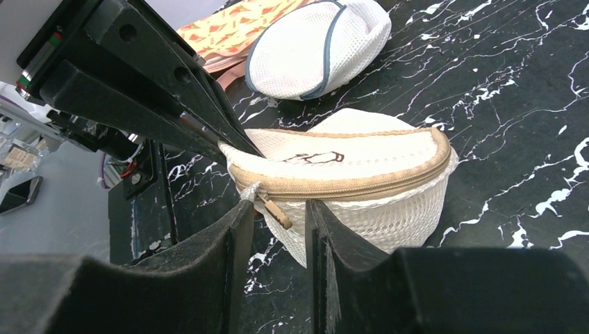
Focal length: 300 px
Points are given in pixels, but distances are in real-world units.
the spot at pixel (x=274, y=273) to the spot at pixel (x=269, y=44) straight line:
12 in
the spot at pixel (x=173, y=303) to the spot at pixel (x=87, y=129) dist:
20 in
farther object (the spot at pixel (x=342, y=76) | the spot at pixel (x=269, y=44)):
the spot at pixel (x=269, y=44)
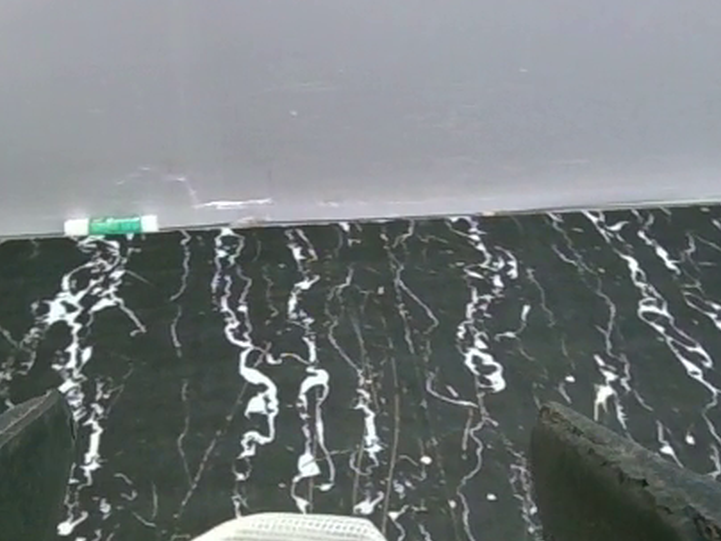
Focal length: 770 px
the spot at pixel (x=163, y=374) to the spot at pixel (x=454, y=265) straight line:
10 in
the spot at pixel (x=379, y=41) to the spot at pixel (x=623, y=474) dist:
22 in
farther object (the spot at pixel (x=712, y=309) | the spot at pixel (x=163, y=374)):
the spot at pixel (x=712, y=309)
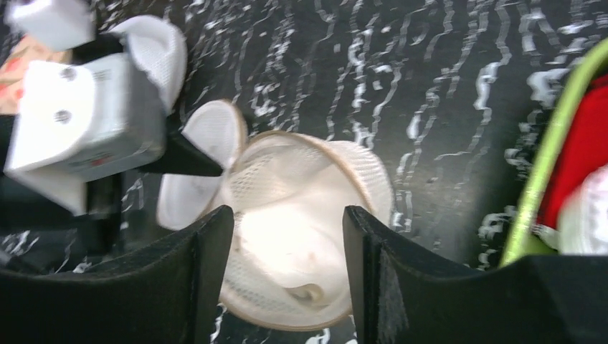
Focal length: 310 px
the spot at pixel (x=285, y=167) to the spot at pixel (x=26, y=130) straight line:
7 in
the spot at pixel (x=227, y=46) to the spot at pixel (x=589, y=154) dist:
16 in
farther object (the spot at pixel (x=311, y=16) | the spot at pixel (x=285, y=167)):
the spot at pixel (x=311, y=16)
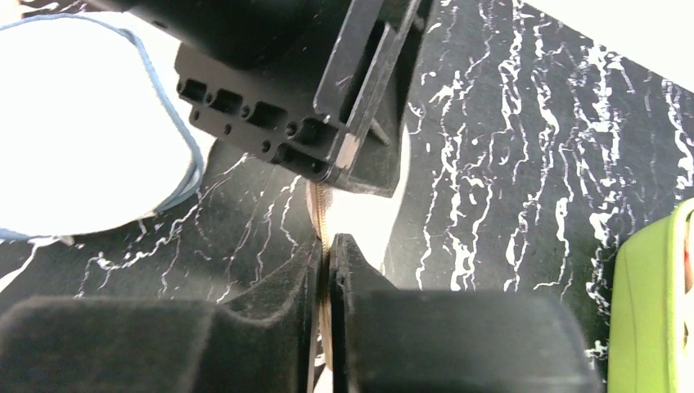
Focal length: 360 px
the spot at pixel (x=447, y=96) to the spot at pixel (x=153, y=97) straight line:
11 in
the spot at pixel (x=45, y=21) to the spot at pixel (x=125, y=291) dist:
8 in
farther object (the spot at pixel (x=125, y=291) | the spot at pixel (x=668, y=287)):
the spot at pixel (x=668, y=287)
